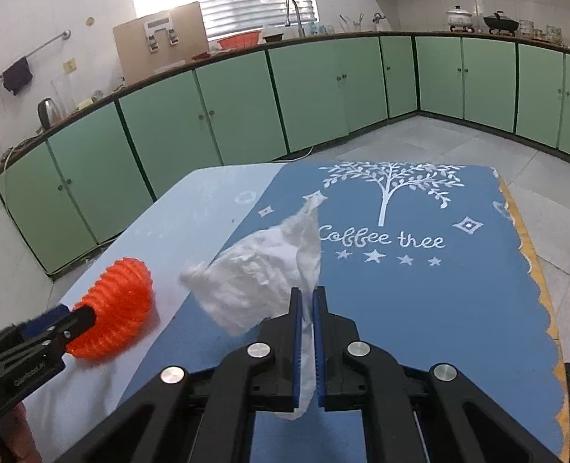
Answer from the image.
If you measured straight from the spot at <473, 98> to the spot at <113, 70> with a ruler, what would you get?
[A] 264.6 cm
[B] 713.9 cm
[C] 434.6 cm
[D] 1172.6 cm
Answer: [A]
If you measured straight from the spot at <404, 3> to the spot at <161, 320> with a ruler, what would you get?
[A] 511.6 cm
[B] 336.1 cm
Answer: [B]
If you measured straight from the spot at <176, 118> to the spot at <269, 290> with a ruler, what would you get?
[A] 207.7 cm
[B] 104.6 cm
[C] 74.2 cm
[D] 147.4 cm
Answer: [D]
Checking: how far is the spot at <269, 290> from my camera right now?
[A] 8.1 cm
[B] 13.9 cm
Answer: [B]
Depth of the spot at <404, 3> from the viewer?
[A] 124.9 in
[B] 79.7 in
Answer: [B]
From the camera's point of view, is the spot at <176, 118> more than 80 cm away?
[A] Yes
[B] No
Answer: [A]
